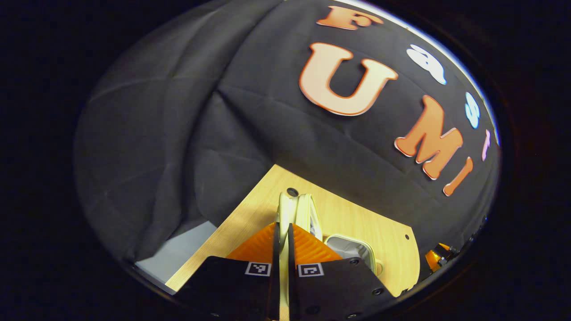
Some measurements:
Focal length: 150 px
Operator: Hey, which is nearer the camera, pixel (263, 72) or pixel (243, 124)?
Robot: pixel (263, 72)
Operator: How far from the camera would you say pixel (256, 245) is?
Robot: roughly 9.1 centimeters
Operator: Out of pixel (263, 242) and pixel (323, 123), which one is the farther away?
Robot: pixel (323, 123)
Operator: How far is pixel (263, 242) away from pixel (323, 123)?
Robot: roughly 54.5 centimeters
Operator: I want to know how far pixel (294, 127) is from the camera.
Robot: roughly 59.4 centimeters
